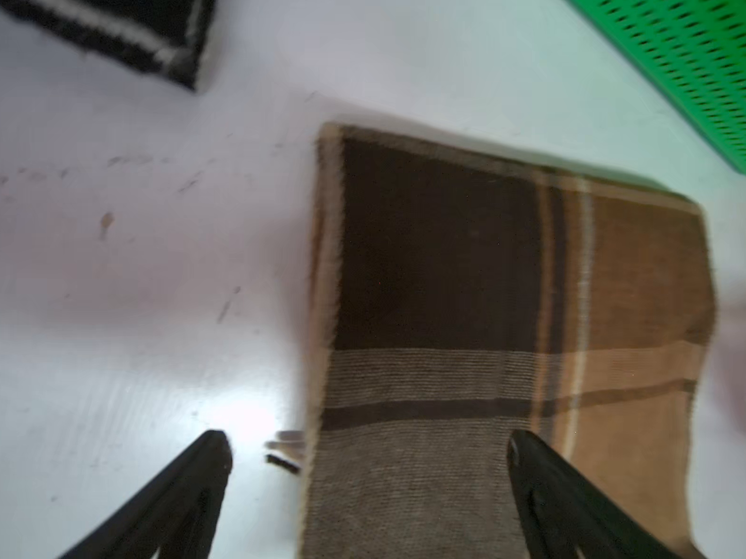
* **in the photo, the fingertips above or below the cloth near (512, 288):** Below
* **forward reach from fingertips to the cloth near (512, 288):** 7.5 centimetres
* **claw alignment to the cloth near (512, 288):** Right 7.3 centimetres and up 0.9 centimetres
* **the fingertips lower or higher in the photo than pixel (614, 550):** Higher
